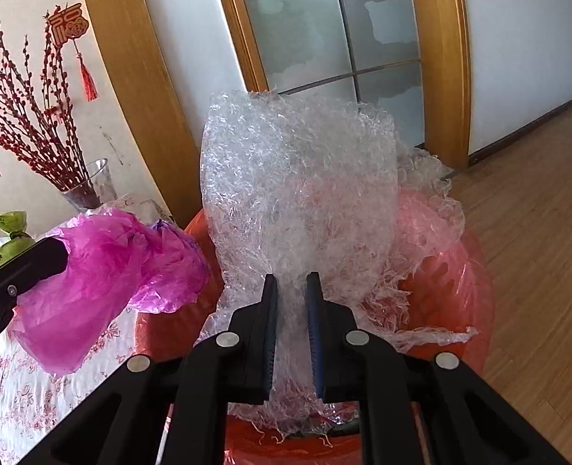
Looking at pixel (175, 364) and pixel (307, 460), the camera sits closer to pixel (175, 364).
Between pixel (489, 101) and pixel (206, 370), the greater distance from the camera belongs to pixel (489, 101).
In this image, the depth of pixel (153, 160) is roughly 30.7 inches.
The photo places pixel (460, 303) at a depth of 7.3 inches.
